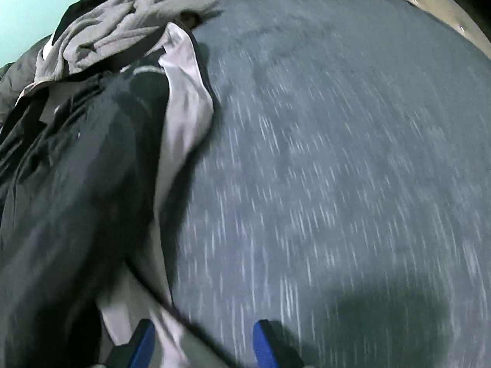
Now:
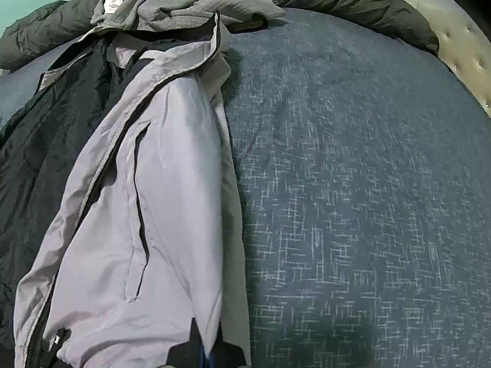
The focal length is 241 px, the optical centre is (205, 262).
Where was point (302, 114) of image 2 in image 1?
[250, 109]
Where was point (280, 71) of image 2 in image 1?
[216, 65]
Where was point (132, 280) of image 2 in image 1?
out of view
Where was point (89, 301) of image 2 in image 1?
out of view
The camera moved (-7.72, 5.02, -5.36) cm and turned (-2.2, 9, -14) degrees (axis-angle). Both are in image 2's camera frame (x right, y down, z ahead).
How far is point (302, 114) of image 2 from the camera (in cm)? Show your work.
Match in image 1: (250, 109)
Lens distortion: too large to triangulate
Depth by eye ≈ 23.8 cm
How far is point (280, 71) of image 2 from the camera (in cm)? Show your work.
Match in image 1: (216, 65)
Lens distortion: too large to triangulate
Depth by eye ≈ 27.2 cm
